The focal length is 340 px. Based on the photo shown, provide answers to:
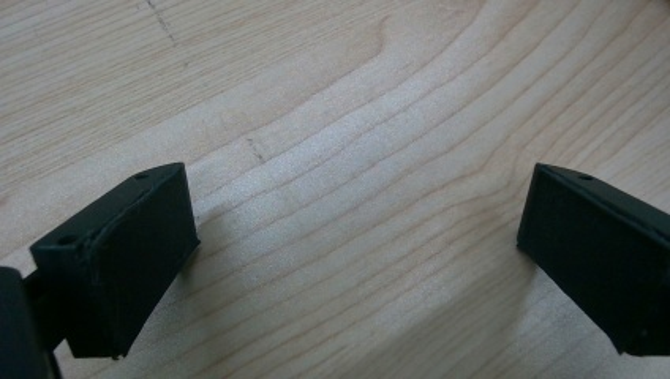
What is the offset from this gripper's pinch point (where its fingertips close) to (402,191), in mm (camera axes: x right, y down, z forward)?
(16, 5, 0)

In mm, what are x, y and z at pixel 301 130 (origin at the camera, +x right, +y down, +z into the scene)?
(-12, -20, 116)

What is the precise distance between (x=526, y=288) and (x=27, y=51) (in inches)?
7.44

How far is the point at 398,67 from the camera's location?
12.7cm

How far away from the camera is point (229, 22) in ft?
0.438

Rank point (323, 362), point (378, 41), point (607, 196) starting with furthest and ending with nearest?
point (378, 41) → point (323, 362) → point (607, 196)

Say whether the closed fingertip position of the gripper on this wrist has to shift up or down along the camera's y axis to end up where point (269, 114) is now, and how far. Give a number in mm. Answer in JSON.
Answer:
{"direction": "up", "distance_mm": 21}

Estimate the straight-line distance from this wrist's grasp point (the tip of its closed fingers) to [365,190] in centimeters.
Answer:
0.7

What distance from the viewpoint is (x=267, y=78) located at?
0.124 m

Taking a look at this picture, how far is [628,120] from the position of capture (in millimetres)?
120

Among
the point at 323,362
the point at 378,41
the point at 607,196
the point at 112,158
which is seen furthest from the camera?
the point at 378,41

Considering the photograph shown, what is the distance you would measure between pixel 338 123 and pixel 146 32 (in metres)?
0.085

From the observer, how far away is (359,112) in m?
0.119

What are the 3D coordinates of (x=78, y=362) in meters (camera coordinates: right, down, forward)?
(-0.060, 0.040, 0.079)

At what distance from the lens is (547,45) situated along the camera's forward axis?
13.2 centimetres

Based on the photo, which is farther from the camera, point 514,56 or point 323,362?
point 514,56

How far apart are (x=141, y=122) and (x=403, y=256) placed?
0.097 metres

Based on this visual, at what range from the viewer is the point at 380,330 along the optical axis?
9.3cm

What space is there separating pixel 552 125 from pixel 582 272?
6.5 centimetres

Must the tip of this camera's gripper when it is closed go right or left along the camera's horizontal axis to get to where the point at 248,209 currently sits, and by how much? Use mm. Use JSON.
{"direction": "left", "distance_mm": 31}

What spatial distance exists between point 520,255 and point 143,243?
99 millimetres

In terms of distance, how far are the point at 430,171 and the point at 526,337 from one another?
0.177 ft

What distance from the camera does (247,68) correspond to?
0.411ft

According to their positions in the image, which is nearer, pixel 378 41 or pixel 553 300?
pixel 553 300

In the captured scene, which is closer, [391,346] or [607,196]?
[607,196]

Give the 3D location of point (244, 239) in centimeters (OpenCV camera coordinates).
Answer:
(-2.7, 1.5, 10.2)

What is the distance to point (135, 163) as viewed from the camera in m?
0.110
